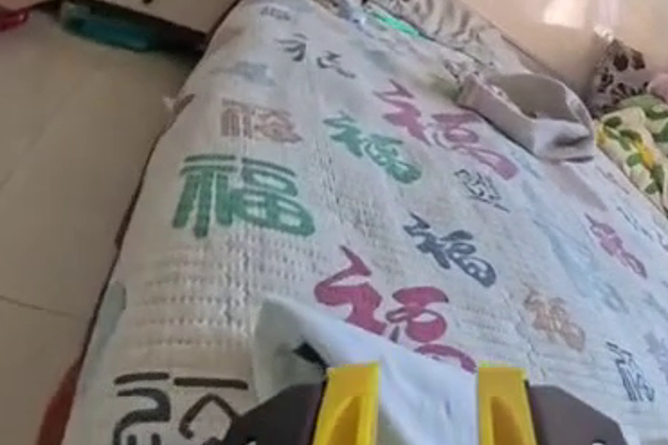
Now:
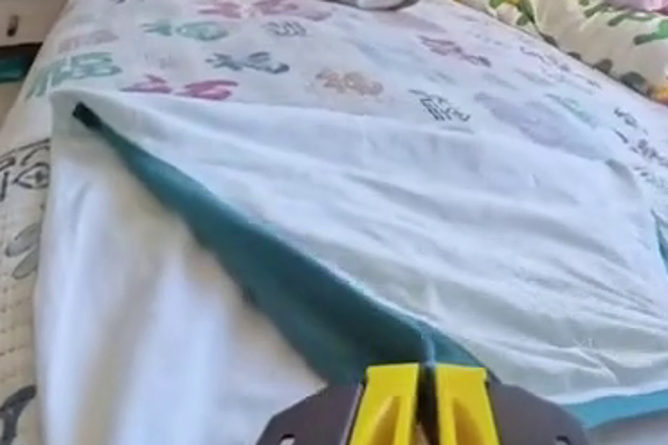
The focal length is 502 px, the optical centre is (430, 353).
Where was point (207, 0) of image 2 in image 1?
[389, 94]
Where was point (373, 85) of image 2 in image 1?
[574, 326]
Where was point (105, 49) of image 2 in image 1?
[288, 159]
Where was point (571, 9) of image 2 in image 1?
out of view
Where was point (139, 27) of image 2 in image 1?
[324, 126]
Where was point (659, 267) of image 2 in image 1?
out of view
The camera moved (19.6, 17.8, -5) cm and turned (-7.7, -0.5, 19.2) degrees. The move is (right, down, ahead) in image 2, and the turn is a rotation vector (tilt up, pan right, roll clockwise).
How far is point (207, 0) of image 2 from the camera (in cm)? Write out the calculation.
Same point in image 1: (389, 94)
Lens distortion: too large to triangulate
Depth by eye ≈ 69.3 cm
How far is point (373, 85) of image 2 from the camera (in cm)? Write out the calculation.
Same point in image 1: (574, 326)
Lens distortion: too large to triangulate
Depth by eye ≈ 55.7 cm
